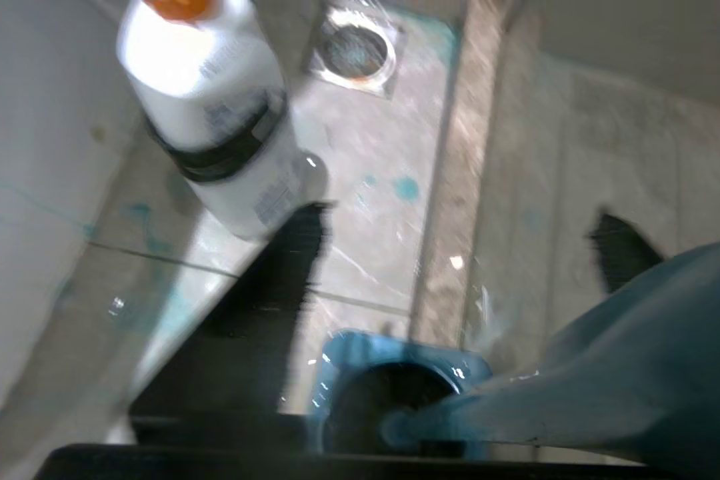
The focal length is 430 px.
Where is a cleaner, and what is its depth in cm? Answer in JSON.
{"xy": [211, 127], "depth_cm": 25.8}
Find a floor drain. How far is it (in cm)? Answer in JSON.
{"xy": [355, 53], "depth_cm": 52.2}
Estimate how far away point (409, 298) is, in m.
0.439
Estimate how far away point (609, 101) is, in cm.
56.3
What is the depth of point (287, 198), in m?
0.404
